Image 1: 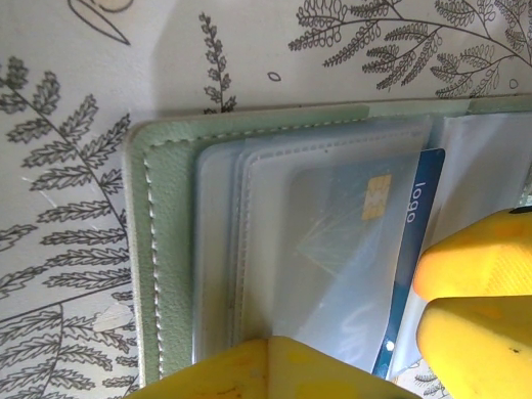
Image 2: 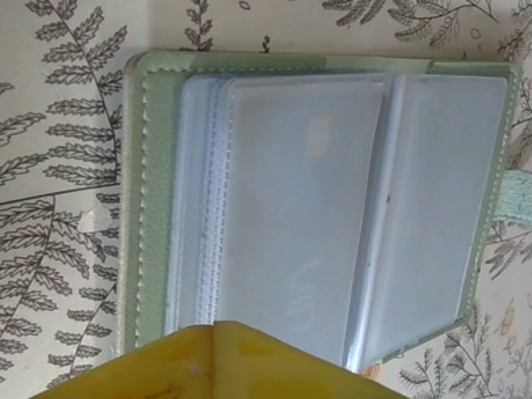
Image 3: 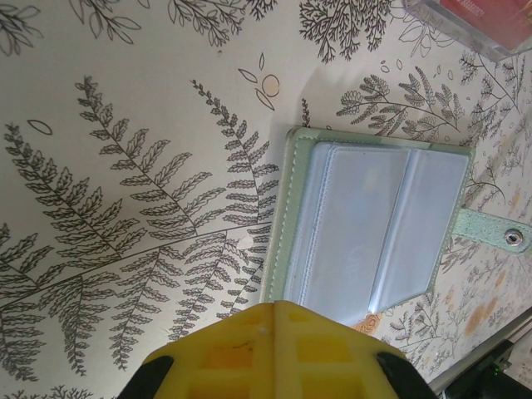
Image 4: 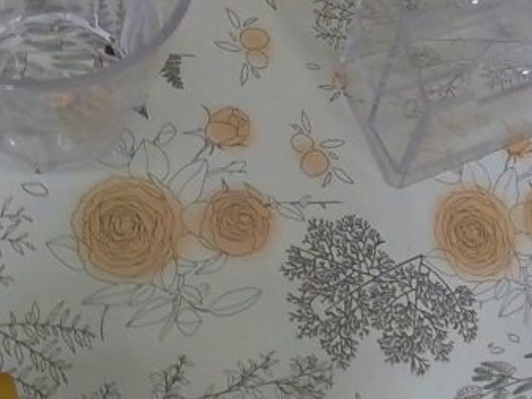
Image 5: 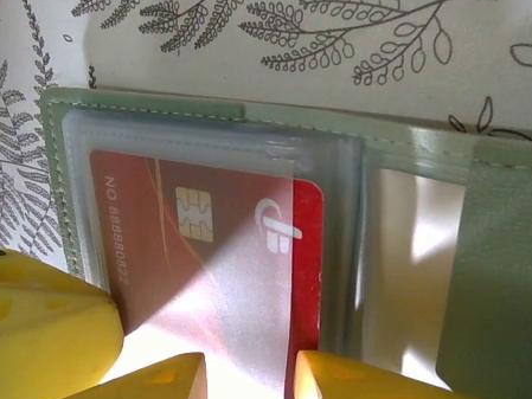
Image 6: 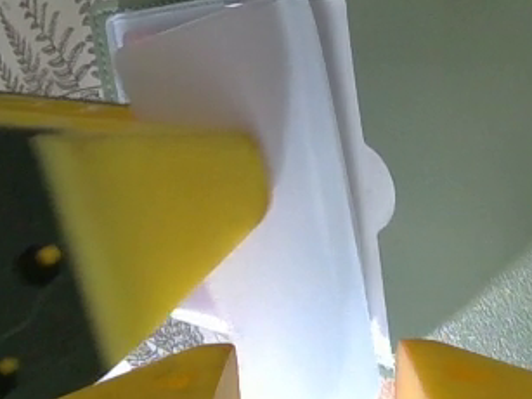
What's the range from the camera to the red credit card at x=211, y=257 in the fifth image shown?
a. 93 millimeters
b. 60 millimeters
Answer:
a
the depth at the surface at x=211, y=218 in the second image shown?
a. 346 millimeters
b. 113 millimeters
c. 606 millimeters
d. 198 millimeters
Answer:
b
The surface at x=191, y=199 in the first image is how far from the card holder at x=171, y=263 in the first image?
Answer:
14 millimeters.
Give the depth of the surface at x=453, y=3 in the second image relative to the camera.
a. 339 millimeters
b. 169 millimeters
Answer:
b
